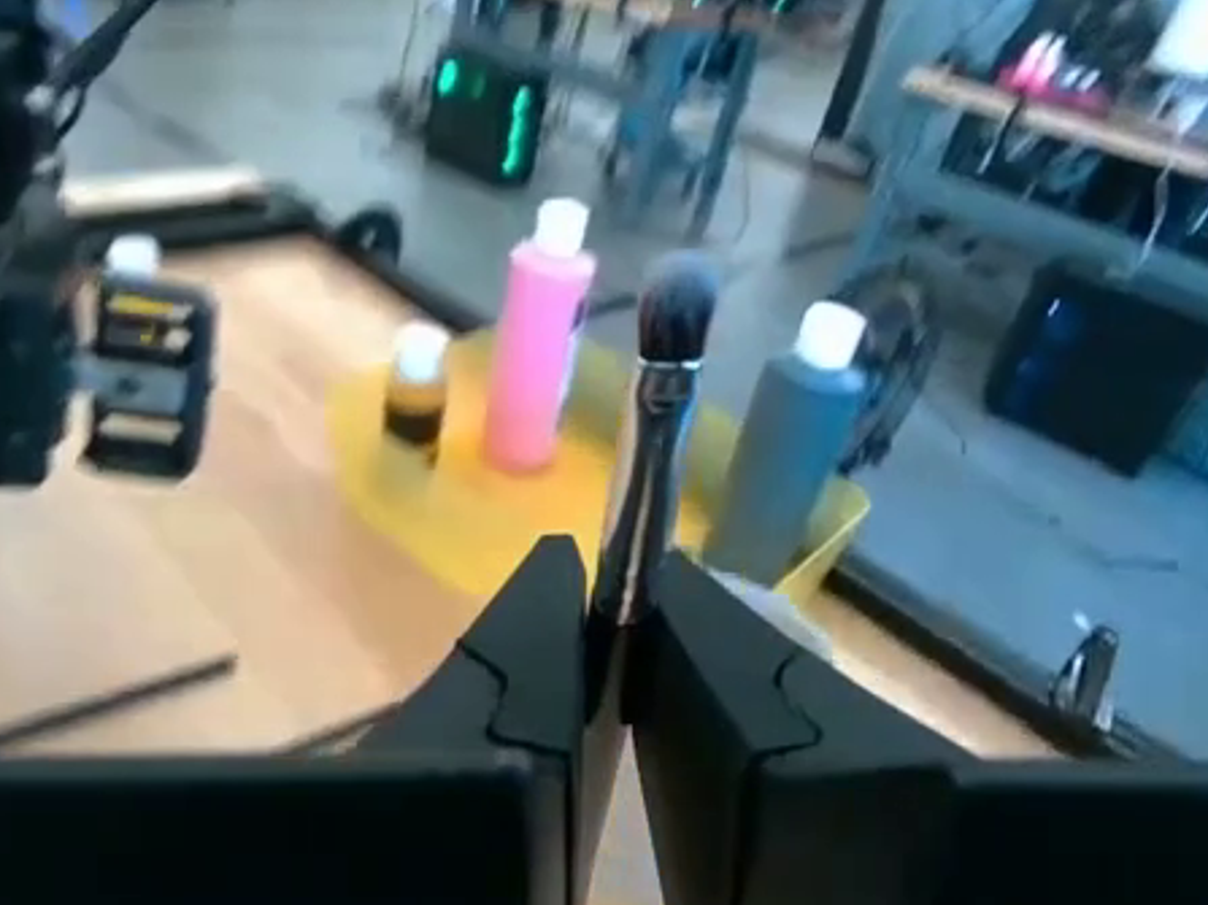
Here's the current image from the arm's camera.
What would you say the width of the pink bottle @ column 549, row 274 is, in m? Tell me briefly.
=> I'd put it at 0.046 m.
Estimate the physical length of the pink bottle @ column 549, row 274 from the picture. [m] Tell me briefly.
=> Around 0.170 m, longest side.
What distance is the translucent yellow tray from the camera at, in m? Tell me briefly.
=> The translucent yellow tray sits about 0.427 m away.
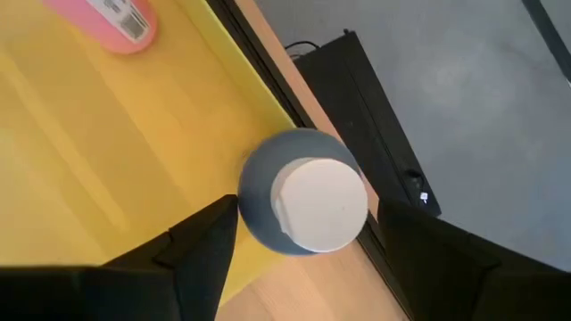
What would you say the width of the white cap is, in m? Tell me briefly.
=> I'd put it at 0.028 m.
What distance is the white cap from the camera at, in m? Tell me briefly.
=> The white cap sits about 0.084 m away.
